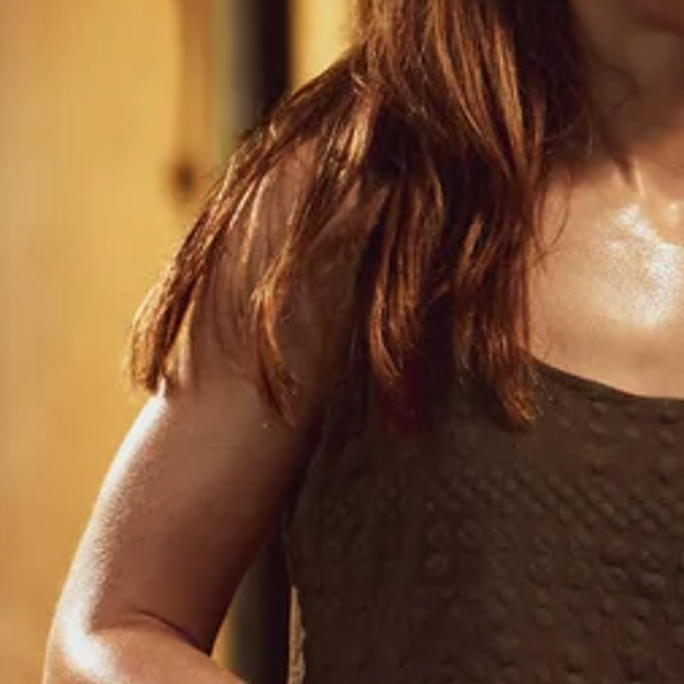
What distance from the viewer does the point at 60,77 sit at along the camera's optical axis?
771 cm

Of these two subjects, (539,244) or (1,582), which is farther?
(1,582)

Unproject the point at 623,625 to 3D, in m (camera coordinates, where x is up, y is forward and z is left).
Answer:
(-0.15, 2.79, -0.15)

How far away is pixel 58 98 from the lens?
7.73 m

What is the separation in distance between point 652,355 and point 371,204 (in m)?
0.18

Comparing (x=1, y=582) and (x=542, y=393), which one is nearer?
(x=542, y=393)

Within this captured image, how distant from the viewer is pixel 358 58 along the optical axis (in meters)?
2.96

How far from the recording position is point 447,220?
9.33 feet

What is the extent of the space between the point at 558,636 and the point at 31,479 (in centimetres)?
513

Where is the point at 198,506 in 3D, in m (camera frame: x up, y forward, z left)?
(-0.09, 2.88, 0.08)

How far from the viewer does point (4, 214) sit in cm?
793

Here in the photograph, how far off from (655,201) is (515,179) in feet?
0.33

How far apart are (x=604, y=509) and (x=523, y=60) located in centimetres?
29

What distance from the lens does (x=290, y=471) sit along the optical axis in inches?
114

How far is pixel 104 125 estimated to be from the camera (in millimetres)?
7638

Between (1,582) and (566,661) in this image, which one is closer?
(566,661)

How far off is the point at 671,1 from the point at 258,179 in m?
0.29

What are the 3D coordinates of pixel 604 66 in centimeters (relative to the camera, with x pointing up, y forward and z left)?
(16, 290, -15)

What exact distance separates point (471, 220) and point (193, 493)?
0.22 metres

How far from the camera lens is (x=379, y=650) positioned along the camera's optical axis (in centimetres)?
284

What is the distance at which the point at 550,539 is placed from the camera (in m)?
2.79
